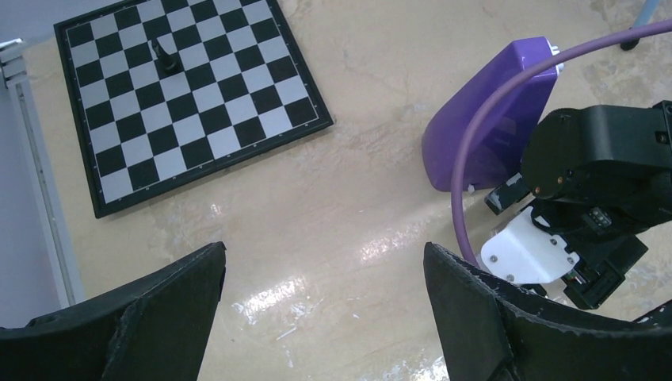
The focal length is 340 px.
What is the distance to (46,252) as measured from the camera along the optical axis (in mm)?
442

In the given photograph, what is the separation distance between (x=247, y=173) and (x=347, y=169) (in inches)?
5.15

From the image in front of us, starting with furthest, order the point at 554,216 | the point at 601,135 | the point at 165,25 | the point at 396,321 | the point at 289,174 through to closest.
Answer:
the point at 165,25
the point at 289,174
the point at 396,321
the point at 554,216
the point at 601,135

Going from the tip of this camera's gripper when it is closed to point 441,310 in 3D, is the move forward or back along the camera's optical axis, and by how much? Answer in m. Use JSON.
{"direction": "back", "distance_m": 0.027}

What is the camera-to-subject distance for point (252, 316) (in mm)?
397

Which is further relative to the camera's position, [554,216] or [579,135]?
[554,216]

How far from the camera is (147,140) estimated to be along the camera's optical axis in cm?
44.0

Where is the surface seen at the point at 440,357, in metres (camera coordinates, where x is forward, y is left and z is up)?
(0.379, -0.110, -0.183)

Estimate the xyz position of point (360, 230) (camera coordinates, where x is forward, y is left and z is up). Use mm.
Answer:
(421, -23, -46)

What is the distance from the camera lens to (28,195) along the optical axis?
466 millimetres

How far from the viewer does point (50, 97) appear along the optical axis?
0.487 metres

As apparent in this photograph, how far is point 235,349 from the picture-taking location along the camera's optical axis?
38.8 cm

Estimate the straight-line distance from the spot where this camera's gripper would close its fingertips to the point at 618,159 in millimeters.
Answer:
167

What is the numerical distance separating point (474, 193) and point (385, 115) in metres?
0.155

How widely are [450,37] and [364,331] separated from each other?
1.378ft

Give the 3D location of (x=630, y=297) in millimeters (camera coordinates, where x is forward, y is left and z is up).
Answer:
(389, -334, -120)

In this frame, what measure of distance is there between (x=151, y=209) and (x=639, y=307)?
0.598 metres

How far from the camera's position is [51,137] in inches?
18.50

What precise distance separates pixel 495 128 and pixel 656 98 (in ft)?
1.099

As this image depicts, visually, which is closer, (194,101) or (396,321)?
(396,321)

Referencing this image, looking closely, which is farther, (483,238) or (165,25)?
(165,25)

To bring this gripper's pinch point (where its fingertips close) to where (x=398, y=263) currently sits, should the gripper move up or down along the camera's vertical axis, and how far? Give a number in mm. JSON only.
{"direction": "down", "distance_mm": 60}

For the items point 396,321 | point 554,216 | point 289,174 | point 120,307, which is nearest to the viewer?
point 120,307

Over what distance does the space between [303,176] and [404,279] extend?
0.586 feet

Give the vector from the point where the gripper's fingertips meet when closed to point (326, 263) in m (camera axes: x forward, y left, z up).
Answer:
(0.263, 0.010, -0.060)

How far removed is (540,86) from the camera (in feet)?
0.834

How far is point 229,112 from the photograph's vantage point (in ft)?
1.467
